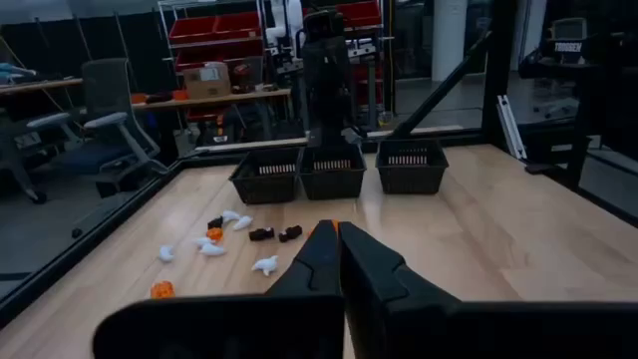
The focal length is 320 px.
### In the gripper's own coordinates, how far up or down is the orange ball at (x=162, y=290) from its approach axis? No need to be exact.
Down by 18 cm

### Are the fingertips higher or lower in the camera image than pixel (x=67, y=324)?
Higher

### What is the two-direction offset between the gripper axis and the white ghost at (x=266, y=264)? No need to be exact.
Left by 8 cm, down by 17 cm

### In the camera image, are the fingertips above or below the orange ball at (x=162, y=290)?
Above

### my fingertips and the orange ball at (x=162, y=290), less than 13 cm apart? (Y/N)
N

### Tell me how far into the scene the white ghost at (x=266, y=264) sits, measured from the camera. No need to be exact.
~38 cm

